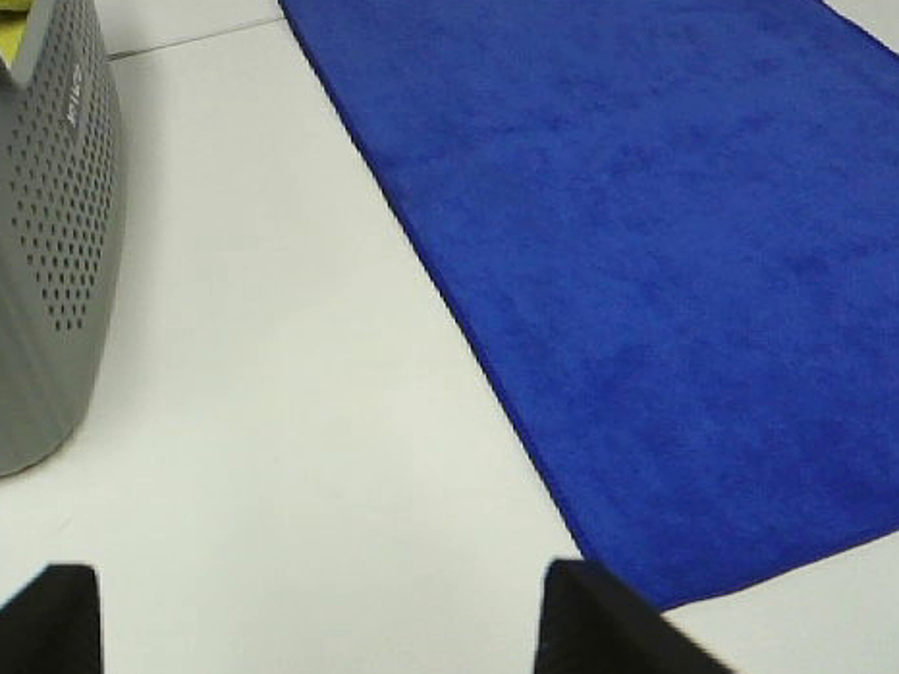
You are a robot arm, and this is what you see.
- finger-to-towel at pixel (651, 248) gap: 44.4 cm
